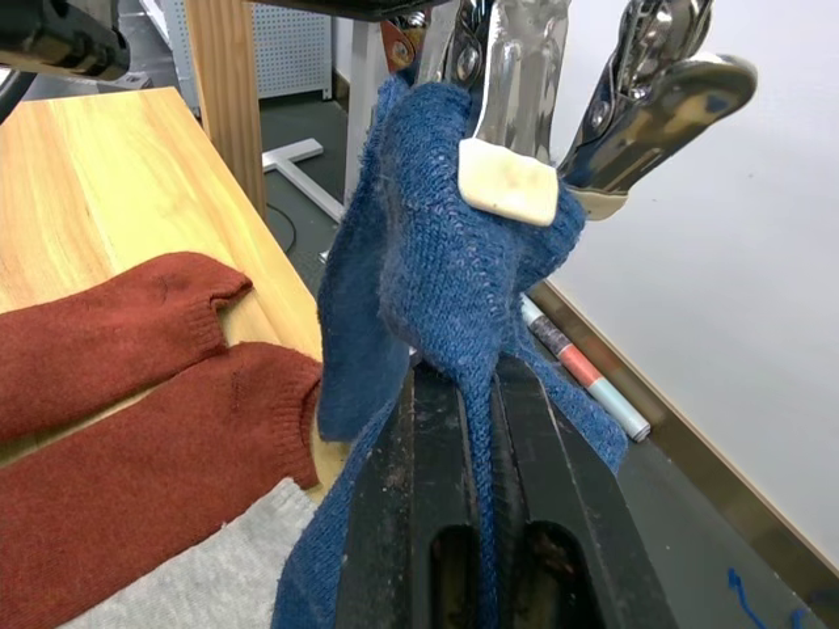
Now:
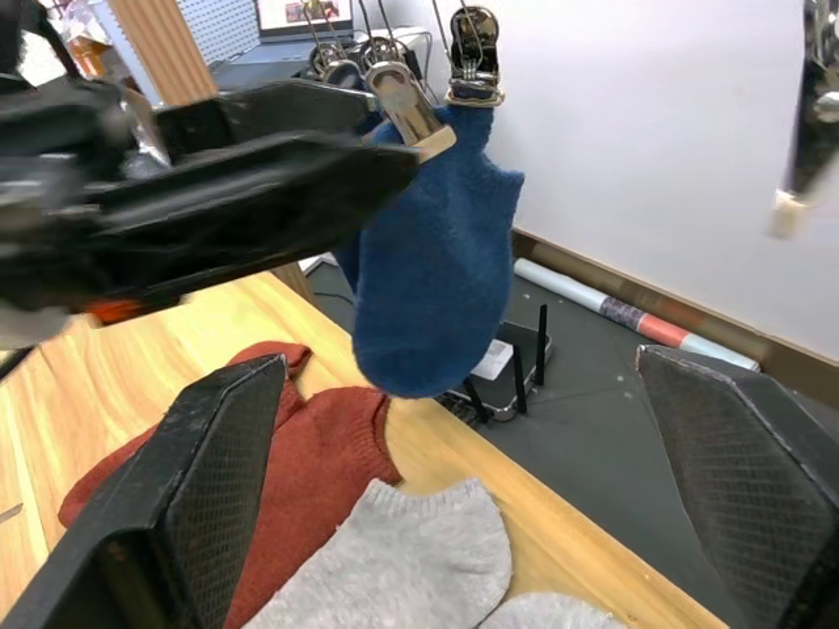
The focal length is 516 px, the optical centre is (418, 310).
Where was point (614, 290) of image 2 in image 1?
[550, 310]
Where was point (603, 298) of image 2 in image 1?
[538, 314]
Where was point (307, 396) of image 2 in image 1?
[232, 341]
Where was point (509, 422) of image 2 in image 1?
hidden
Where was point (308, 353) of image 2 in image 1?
[248, 287]
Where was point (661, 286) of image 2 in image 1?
[594, 323]
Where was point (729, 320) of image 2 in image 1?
[641, 378]
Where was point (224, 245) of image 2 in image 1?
moved
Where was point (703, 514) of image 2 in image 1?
on the gripper
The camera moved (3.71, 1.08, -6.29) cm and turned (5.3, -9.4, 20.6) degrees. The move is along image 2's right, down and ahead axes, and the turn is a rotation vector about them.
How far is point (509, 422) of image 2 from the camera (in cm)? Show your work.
Same point in image 1: hidden, so can't triangulate
Depth by eye ≈ 102.2 cm
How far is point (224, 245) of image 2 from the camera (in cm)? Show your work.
Same point in image 1: it moved, so can't triangulate
Depth by eye ≈ 11.0 cm
